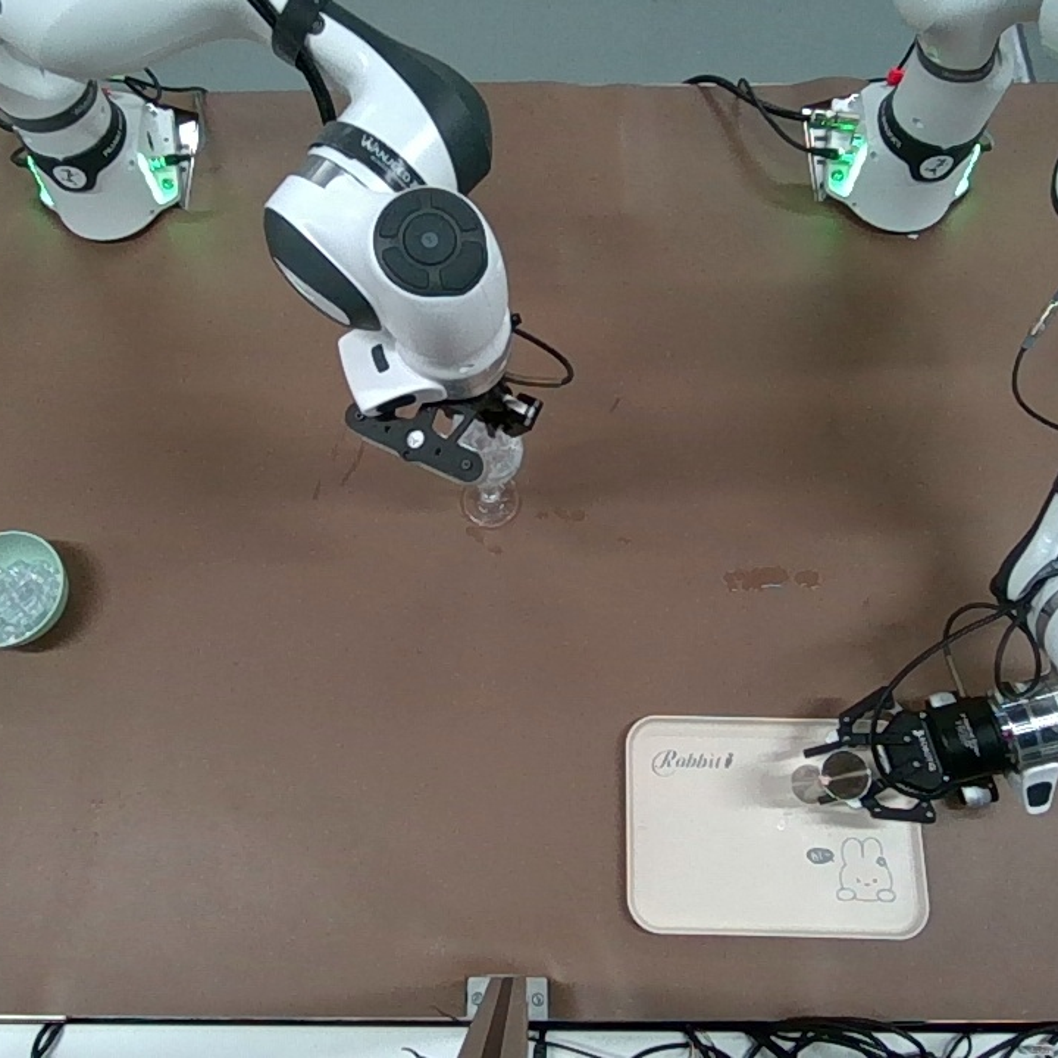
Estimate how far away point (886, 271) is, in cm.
125.5
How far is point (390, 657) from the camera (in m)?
1.09
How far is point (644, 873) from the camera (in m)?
1.00
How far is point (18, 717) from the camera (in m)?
1.07
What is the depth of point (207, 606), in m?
1.12
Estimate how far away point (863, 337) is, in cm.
122.1
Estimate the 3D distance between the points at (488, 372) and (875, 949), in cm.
70.8
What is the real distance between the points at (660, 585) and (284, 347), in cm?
56.0
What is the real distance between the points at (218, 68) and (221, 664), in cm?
193.5
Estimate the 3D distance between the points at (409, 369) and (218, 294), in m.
0.66
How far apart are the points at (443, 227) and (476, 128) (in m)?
0.11
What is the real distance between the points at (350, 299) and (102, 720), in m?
0.67
